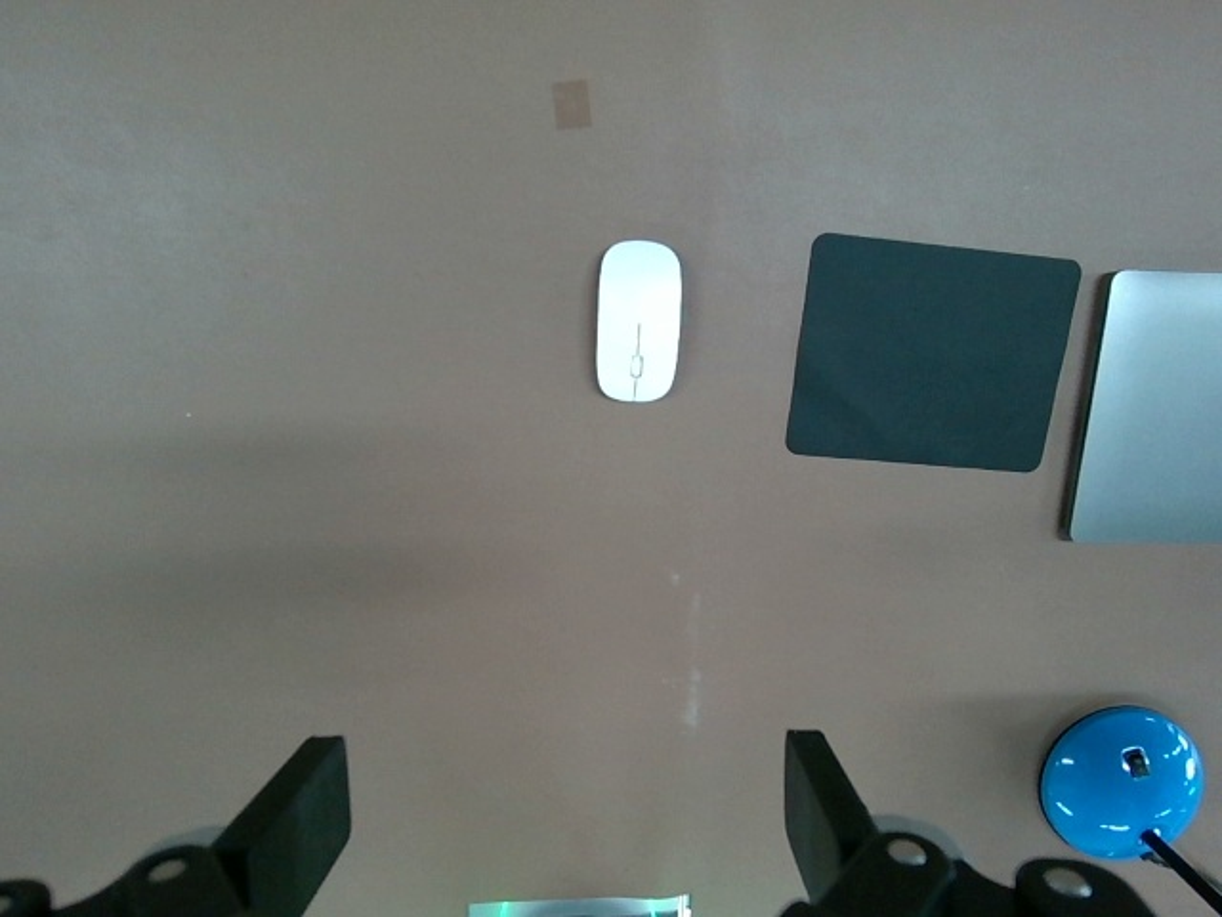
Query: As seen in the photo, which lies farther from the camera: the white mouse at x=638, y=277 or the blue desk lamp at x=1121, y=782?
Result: the blue desk lamp
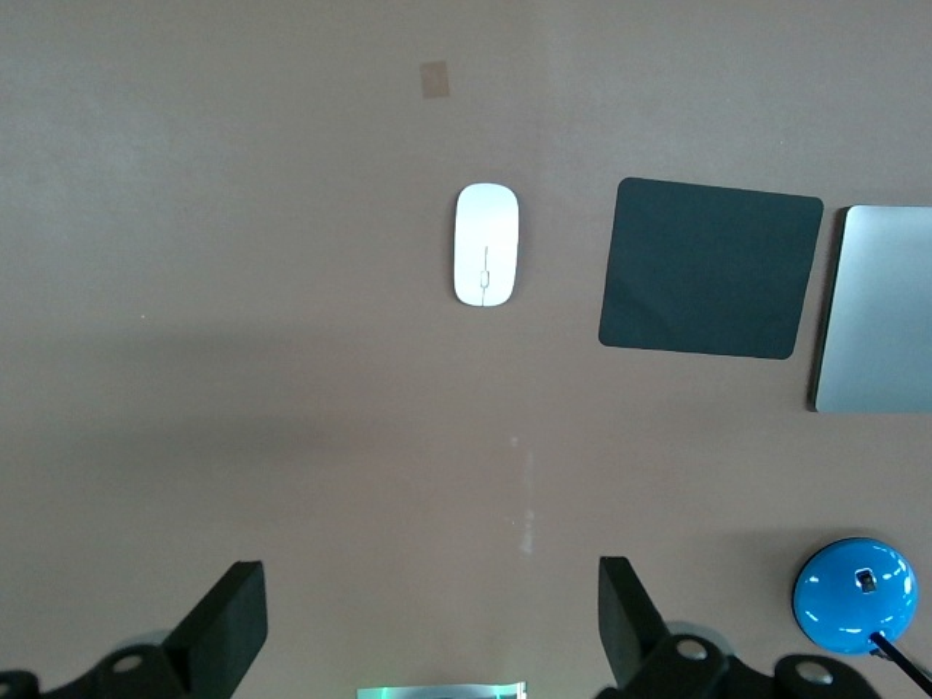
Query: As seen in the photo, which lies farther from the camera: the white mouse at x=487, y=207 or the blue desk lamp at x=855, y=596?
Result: the blue desk lamp
